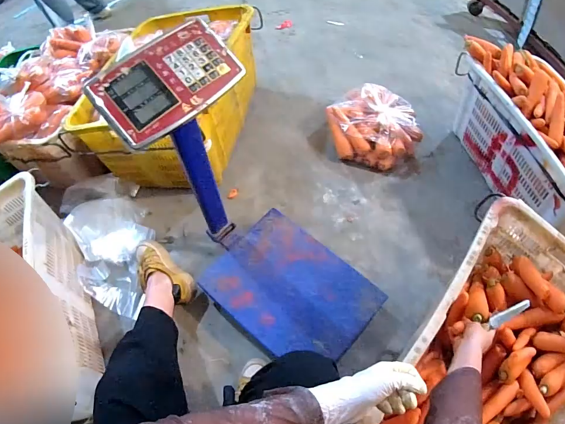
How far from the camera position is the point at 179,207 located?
3.833 feet

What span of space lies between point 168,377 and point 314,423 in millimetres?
394

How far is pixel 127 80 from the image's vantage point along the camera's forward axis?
498 millimetres

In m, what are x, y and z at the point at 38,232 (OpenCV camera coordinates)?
(-0.611, 0.035, 0.761)

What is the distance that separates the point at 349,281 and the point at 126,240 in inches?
25.71

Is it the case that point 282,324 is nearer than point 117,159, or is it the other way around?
point 282,324

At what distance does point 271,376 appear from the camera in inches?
18.16

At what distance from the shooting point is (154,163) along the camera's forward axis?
39.04 inches

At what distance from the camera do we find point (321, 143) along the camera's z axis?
1.23 metres

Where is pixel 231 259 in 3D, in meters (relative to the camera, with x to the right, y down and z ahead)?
(-0.131, 0.121, 0.920)

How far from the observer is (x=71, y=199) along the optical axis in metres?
1.07

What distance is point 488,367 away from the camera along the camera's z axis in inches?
24.60

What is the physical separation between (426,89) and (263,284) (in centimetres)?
112.4

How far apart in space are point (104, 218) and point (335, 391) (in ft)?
2.99

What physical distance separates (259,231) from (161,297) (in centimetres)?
30.8

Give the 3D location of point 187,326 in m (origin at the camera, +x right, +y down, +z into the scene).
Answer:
(-0.249, 0.300, 0.892)

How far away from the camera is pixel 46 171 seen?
1.13 metres

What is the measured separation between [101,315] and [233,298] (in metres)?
0.41

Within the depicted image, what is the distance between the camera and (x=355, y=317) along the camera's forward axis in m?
0.84
